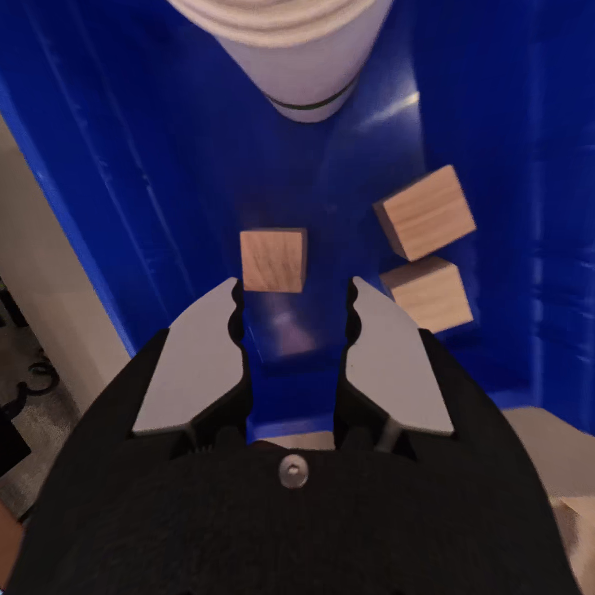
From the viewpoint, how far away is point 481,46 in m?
0.131

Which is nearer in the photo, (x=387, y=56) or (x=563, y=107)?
(x=563, y=107)

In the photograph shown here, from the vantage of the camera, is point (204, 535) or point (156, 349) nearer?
point (204, 535)

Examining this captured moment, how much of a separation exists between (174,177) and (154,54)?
0.264ft

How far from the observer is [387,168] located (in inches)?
6.68

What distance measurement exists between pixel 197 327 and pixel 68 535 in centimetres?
5.7

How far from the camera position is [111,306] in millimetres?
111

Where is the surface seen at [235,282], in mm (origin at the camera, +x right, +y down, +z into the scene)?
(-29, -7, 118)

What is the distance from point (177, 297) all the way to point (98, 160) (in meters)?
0.074

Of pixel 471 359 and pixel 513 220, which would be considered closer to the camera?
pixel 513 220

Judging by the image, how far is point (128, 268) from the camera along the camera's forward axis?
4.76 inches

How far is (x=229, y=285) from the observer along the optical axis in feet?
0.377

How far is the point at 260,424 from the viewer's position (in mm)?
193

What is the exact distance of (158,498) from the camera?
0.045 metres

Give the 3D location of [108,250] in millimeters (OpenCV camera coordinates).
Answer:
(-85, -21, 112)

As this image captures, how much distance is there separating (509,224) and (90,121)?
0.221 meters

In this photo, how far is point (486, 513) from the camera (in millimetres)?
46
